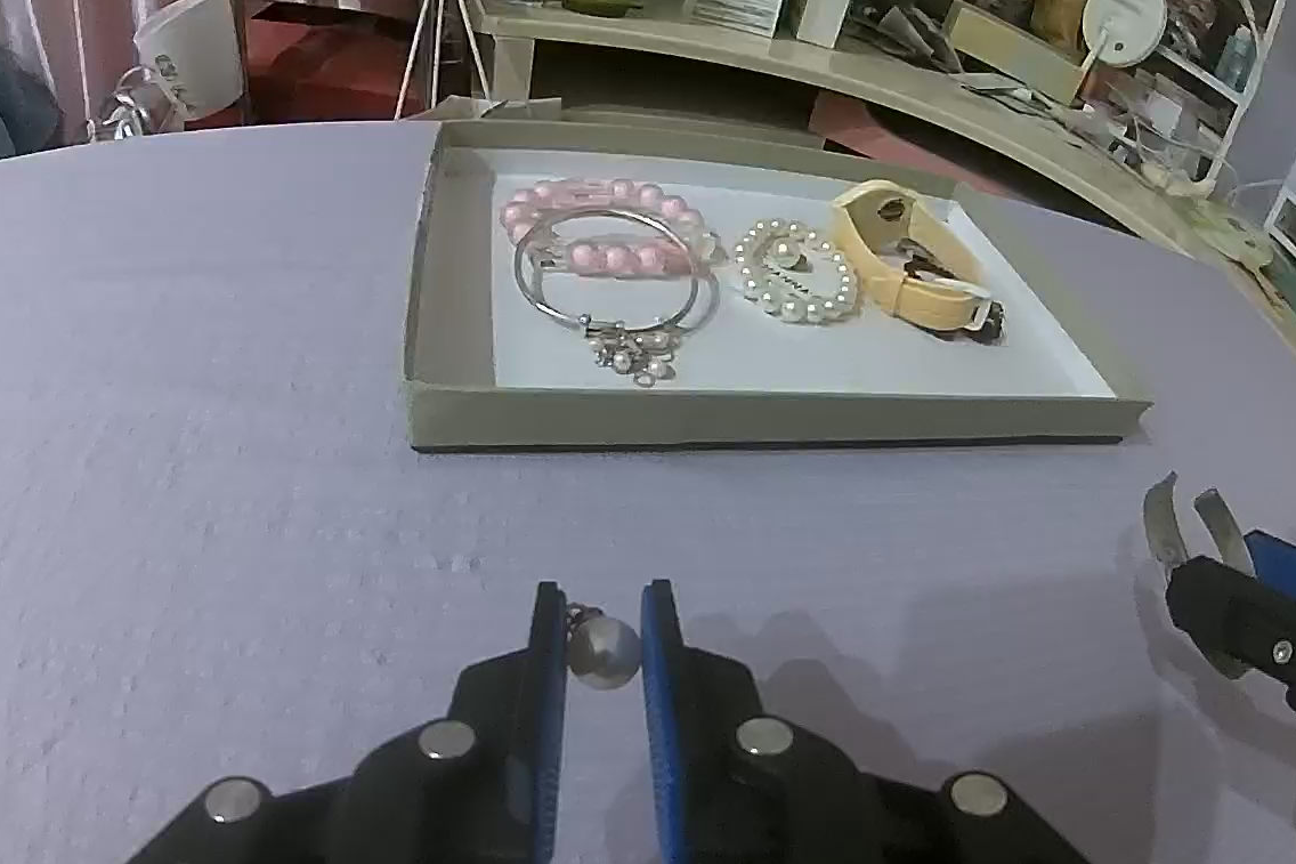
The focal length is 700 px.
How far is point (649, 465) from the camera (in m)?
0.210
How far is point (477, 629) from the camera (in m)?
0.166
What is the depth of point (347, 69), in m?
0.607
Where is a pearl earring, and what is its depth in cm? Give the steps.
Position in the image: (604, 653)
Endpoints: (603, 690), (605, 613)
Size in the image = √((605 - 603)² + (690 - 613)²) = 77 px
Physical size ≈ 1.4 cm
Distance = focal length · physical size / size in the image = 700 · 1.4 / 77 = 12.7 cm
